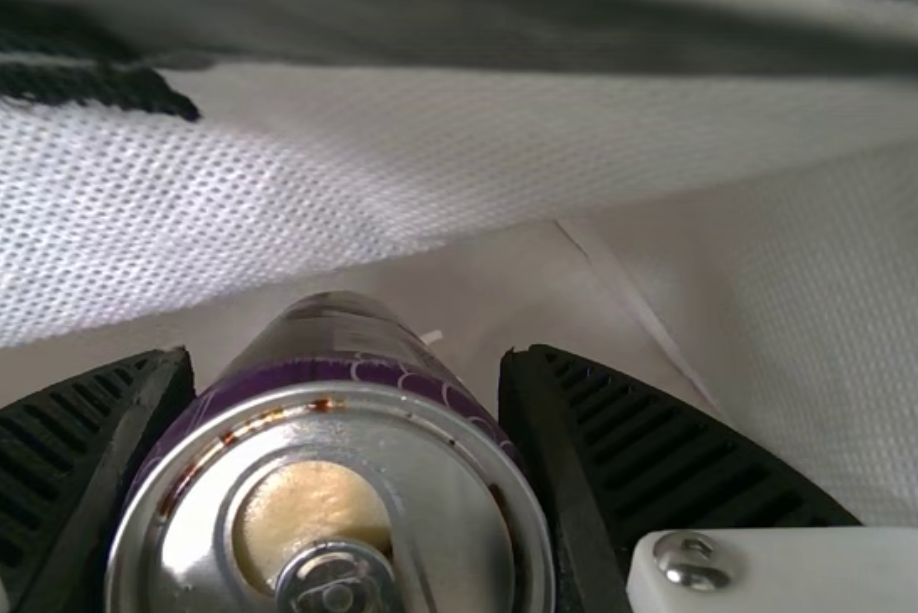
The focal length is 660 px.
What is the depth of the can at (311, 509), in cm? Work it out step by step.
True size ~ 5.0 cm
Edge pixels: (123, 509), (541, 509)
Size in pixels = 541 - 123 = 418 px
Distance = focal length * true size / size in pixels = 660 * 5.0 / 418 = 7.9 cm
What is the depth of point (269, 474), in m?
0.079
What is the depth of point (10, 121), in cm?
6.3
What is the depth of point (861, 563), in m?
0.062
